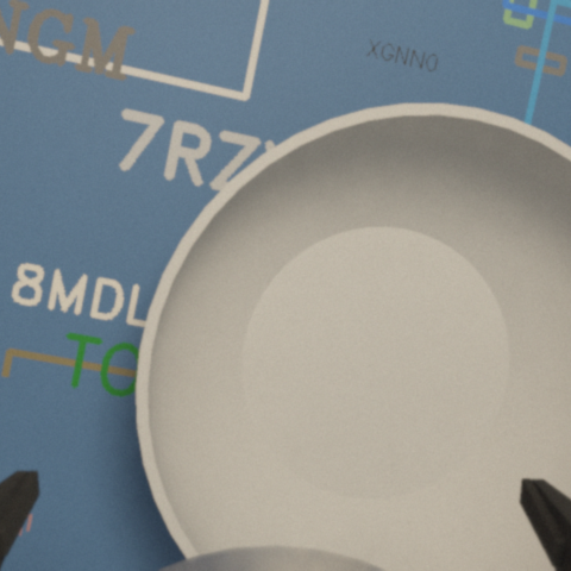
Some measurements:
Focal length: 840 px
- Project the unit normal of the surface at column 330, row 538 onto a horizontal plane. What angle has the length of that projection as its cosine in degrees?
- 49°
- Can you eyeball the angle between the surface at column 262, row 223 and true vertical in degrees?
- 45°
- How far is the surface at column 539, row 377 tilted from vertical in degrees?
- 54°
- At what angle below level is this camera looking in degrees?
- 79°
